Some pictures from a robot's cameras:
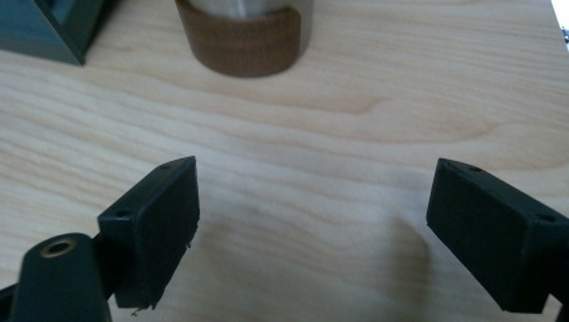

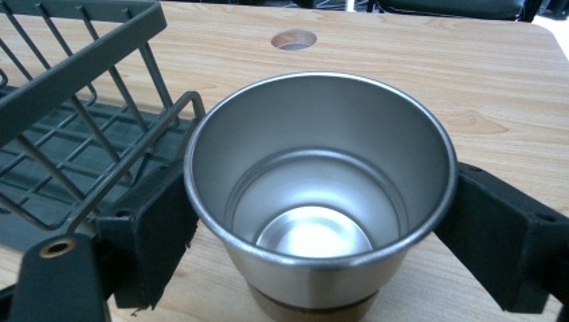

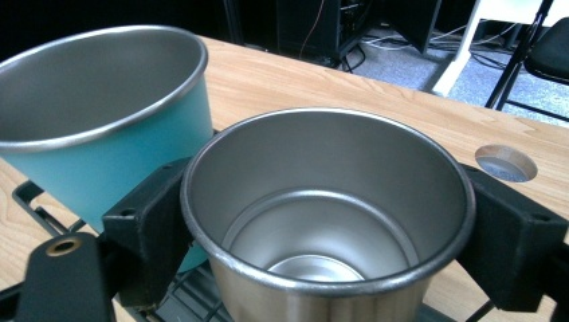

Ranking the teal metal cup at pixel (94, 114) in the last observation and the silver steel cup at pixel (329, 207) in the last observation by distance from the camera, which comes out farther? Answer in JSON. {"result": "teal metal cup"}
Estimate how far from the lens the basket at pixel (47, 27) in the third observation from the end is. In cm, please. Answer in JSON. {"result_cm": 14.0}
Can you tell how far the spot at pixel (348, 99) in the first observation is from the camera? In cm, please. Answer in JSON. {"result_cm": 13.8}
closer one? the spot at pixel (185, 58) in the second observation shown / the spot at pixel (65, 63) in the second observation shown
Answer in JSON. {"result": "spot at pixel (65, 63) in the second observation shown"}
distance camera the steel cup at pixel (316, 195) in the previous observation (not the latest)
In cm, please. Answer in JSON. {"result_cm": 13.2}
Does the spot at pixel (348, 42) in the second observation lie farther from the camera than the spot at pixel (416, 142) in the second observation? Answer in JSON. {"result": true}
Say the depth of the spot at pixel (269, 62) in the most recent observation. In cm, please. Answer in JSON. {"result_cm": 45.2}
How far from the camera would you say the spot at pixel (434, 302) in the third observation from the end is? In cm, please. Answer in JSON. {"result_cm": 9.5}
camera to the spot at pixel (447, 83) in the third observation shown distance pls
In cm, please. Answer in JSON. {"result_cm": 145.2}
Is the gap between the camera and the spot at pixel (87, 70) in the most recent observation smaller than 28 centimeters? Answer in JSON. {"result": true}
